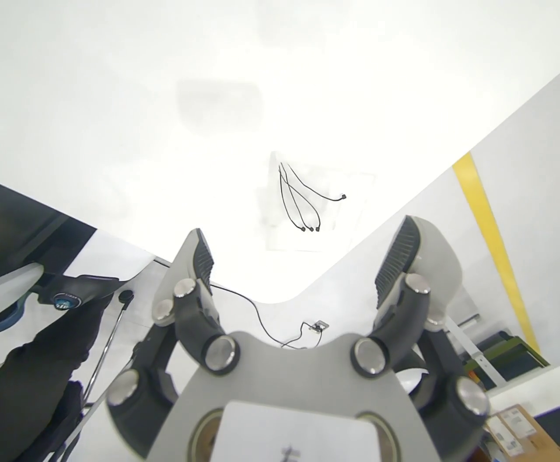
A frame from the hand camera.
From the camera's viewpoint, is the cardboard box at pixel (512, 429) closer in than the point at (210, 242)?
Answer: no
